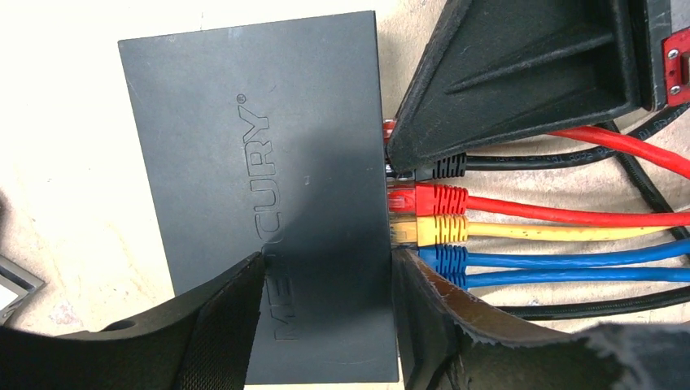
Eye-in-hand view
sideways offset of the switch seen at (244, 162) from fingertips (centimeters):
left: 3.4
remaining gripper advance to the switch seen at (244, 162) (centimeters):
2.3
